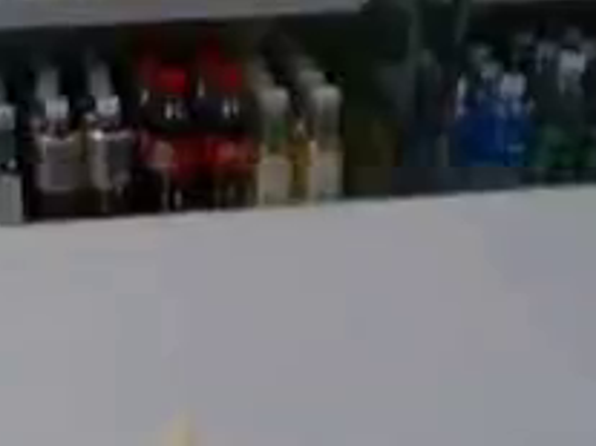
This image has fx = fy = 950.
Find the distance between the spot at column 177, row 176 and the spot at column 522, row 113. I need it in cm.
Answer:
They're about 48 centimeters apart.
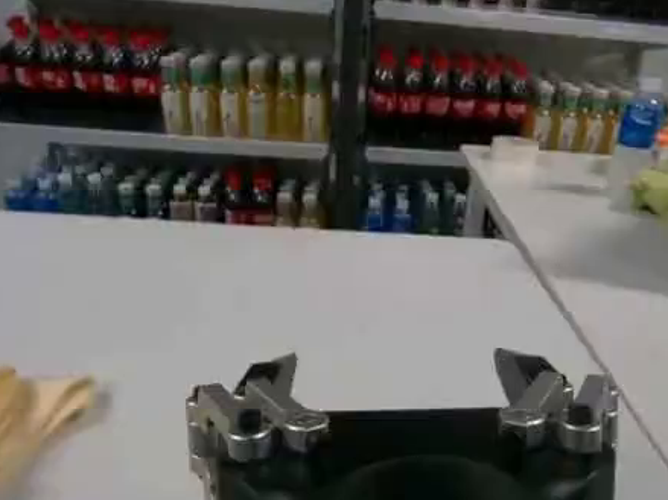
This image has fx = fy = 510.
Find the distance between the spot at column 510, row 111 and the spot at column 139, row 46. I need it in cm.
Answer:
They're about 98 centimeters apart.
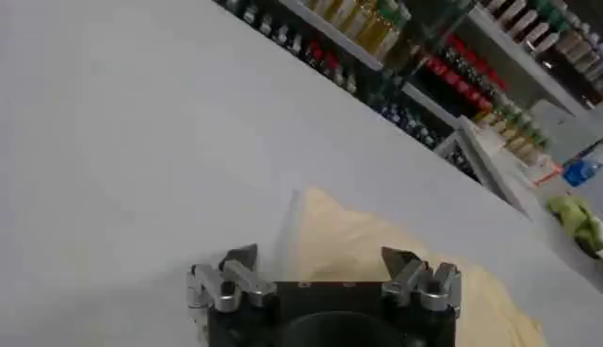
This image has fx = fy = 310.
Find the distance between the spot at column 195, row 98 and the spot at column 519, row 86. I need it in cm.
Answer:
They're about 191 centimeters apart.
